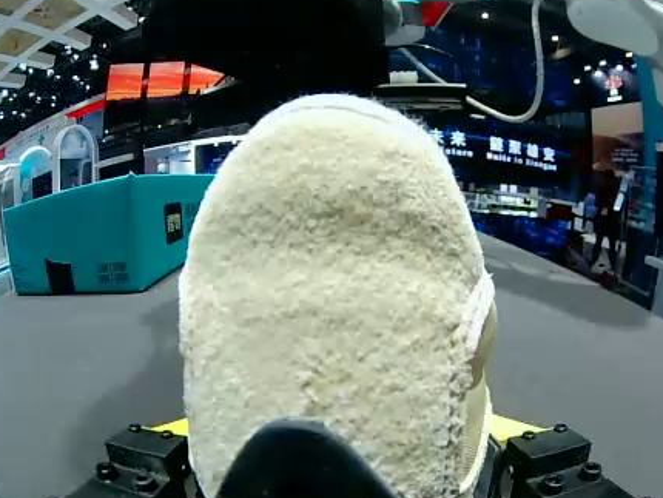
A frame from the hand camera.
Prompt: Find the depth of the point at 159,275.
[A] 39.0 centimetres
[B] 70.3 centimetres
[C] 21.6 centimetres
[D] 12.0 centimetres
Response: [A] 39.0 centimetres

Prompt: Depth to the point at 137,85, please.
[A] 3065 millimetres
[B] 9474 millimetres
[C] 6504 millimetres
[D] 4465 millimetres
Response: [D] 4465 millimetres

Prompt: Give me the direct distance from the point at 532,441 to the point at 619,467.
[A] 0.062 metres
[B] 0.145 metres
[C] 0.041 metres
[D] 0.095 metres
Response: [D] 0.095 metres

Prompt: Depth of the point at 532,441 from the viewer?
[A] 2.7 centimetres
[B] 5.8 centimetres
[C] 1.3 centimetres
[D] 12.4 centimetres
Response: [B] 5.8 centimetres

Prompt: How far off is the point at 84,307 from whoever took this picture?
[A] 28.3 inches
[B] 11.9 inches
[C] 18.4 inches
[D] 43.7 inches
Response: [B] 11.9 inches

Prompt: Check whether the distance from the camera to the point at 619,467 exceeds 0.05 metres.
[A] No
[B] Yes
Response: [B] Yes

